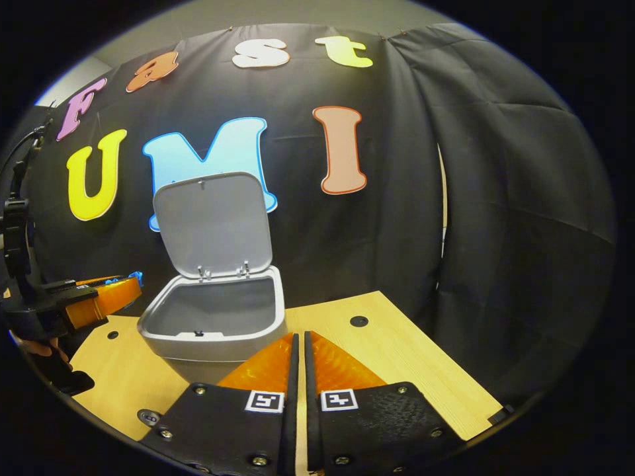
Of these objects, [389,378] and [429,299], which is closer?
[389,378]

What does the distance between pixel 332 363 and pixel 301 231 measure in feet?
1.641

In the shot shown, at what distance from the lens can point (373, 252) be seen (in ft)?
2.265

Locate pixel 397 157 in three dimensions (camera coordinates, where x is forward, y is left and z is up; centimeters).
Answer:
(59.7, -26.0, 29.4)

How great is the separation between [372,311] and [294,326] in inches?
9.91

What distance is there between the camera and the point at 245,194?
30.7 centimetres

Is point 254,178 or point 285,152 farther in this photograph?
point 285,152

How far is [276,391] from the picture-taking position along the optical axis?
0.068 meters

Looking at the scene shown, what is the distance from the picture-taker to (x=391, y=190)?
24.89 inches

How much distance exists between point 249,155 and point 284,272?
0.387 meters

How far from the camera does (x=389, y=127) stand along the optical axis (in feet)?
1.864

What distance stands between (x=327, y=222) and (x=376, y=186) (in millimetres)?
203

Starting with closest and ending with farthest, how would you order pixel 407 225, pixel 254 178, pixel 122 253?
pixel 254 178, pixel 122 253, pixel 407 225

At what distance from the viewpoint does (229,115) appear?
43.5cm

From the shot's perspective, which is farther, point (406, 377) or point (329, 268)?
point (329, 268)

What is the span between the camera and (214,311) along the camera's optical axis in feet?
1.248

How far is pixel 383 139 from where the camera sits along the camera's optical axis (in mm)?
580

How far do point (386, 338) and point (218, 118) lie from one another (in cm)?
80.4

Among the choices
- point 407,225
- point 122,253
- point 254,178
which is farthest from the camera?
point 407,225

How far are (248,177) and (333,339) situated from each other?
48.4 cm

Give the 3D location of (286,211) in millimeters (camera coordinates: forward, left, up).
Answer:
(548, 82, 79)

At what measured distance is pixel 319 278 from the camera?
655 mm

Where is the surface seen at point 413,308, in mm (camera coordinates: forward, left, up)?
(753, -397, -319)
